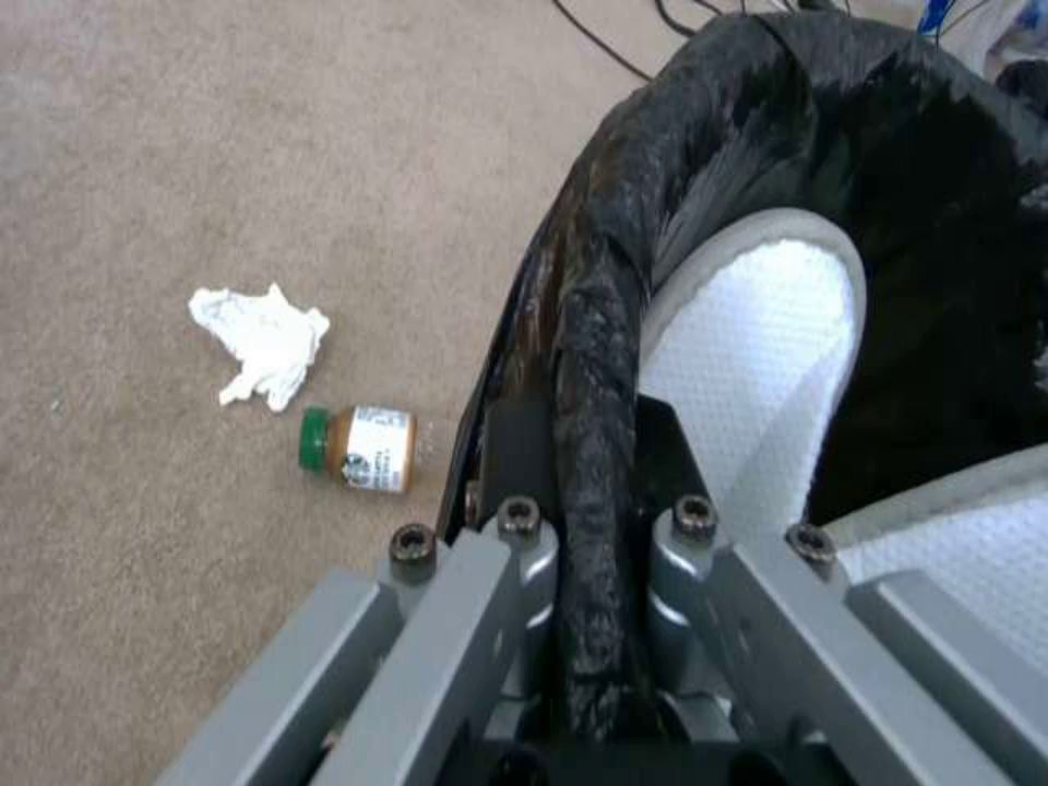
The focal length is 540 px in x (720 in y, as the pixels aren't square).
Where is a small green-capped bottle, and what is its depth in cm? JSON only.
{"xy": [361, 448], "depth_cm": 43.2}
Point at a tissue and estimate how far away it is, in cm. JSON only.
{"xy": [262, 343], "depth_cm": 47.7}
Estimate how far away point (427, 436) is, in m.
0.502
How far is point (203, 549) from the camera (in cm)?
40.4
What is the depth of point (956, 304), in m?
0.183
